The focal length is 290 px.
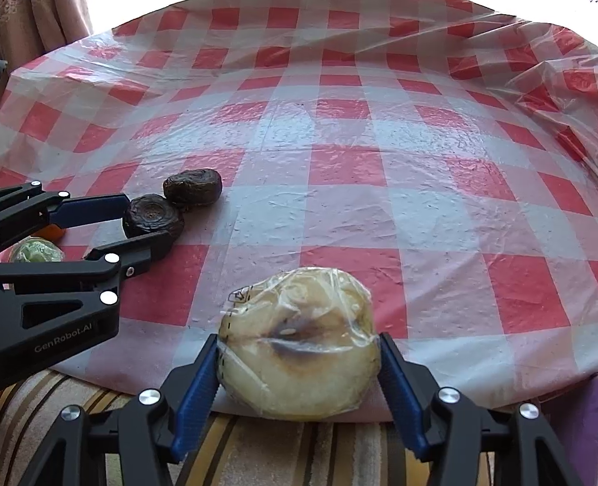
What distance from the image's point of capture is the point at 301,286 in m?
0.111

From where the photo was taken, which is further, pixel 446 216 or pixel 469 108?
pixel 469 108

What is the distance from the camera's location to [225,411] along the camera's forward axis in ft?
0.367

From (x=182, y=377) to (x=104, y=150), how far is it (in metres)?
0.348

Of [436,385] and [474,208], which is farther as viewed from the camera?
[474,208]

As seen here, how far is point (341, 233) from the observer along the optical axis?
174 millimetres

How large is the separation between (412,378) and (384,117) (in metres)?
0.268

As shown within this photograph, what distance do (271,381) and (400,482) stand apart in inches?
2.70

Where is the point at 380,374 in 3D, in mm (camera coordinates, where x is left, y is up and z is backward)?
(-31, -49, -99)

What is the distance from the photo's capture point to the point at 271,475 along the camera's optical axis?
8.5cm

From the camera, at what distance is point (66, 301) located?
0.081 meters

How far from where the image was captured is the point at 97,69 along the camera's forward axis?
1.139ft

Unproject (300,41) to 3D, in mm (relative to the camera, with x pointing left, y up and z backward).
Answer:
(-2, 363, -432)

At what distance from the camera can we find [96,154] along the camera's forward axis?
0.301 metres

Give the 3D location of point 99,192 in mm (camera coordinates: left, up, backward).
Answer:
(197, 54, -237)

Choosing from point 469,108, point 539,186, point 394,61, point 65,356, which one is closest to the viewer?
point 65,356

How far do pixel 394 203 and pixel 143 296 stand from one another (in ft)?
0.563

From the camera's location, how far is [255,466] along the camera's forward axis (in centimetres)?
8.9

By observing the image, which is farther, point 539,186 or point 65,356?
point 539,186

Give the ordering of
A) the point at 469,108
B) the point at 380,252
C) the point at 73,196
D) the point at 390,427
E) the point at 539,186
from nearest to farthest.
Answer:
the point at 390,427, the point at 380,252, the point at 539,186, the point at 73,196, the point at 469,108

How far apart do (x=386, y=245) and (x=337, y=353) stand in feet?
0.298

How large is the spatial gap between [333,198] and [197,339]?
0.123 meters

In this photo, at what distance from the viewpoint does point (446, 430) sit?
0.059 meters
